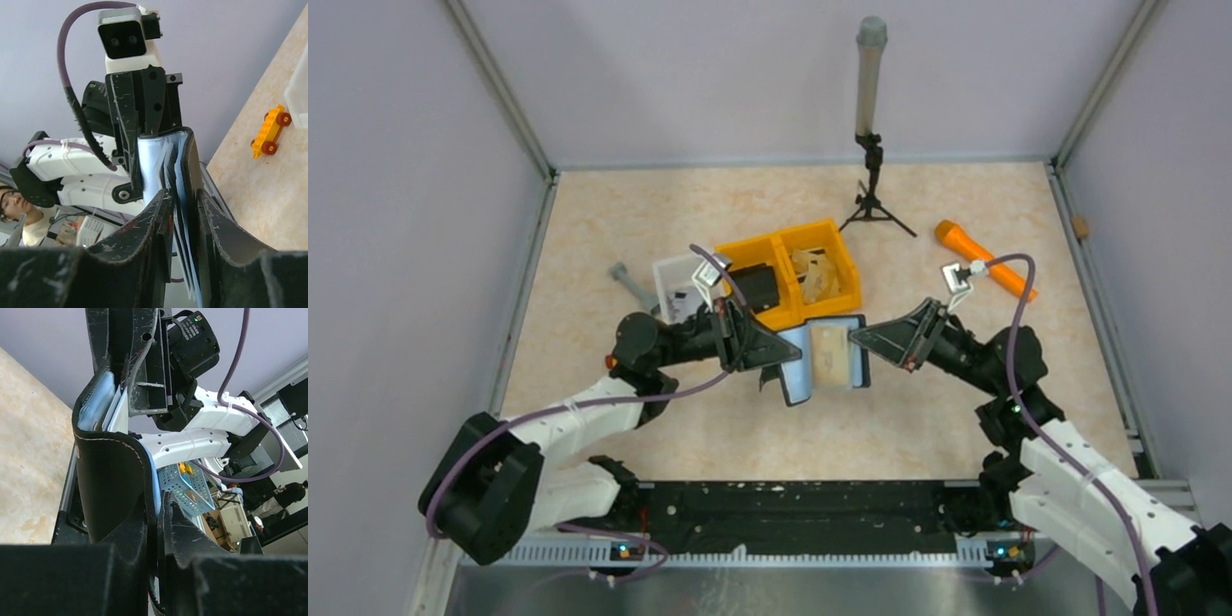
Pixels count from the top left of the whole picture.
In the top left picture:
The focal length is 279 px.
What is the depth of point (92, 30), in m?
0.699
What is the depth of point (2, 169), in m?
0.777
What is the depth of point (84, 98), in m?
0.351
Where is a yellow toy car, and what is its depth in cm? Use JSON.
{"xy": [270, 131], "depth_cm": 55.2}
